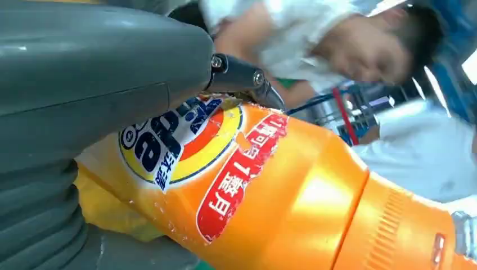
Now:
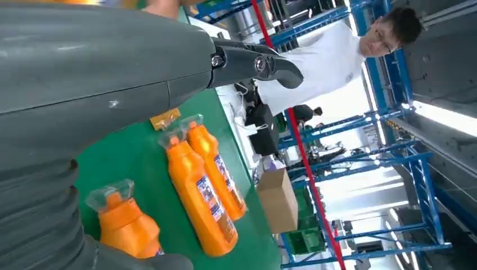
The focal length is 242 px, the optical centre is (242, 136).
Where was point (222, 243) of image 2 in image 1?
out of view
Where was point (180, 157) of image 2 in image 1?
out of view
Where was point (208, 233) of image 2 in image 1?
out of view
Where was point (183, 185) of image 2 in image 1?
out of view
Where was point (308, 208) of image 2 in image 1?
out of view
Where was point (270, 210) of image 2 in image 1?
out of view
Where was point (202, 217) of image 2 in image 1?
out of view
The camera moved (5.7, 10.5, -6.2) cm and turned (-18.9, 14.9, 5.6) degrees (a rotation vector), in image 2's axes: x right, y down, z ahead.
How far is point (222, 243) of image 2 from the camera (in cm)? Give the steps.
Match in image 1: out of view, so can't triangulate
Depth by eye ≈ 49.7 cm
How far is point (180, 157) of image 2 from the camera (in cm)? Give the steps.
Match in image 1: out of view, so can't triangulate
Depth by eye ≈ 47.4 cm
